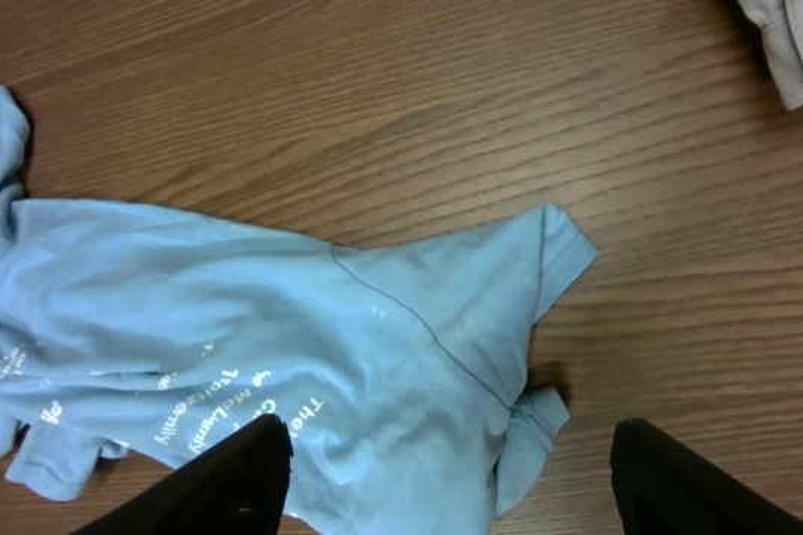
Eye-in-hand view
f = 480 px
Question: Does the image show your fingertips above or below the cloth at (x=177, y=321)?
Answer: Below.

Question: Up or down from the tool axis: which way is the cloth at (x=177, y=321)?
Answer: Down.

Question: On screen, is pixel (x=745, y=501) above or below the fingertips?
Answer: Below.

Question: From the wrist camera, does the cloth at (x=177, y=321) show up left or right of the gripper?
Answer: Left.

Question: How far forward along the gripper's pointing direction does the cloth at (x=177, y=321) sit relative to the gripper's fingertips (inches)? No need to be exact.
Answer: 7 inches.

